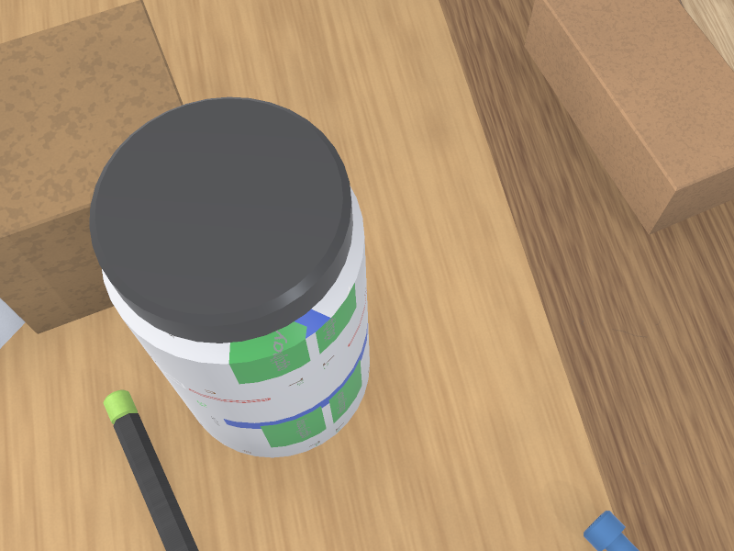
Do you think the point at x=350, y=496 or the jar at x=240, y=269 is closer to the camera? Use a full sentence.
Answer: From the camera's viewpoint, the closer of the point at x=350, y=496 and the jar at x=240, y=269 is the jar at x=240, y=269.
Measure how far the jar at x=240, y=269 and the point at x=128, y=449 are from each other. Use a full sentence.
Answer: The vector from the jar at x=240, y=269 to the point at x=128, y=449 has a length of 130 millimetres.
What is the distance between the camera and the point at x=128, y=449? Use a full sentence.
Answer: The point at x=128, y=449 is at a depth of 295 millimetres.
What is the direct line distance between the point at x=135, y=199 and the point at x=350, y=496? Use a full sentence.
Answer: The direct distance between the point at x=135, y=199 and the point at x=350, y=496 works out to 143 millimetres.
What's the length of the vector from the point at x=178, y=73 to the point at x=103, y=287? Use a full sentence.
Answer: The segment joining the point at x=178, y=73 and the point at x=103, y=287 has a length of 114 millimetres.
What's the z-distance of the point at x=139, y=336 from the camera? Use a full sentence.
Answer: The range from the camera to the point at x=139, y=336 is 210 millimetres.
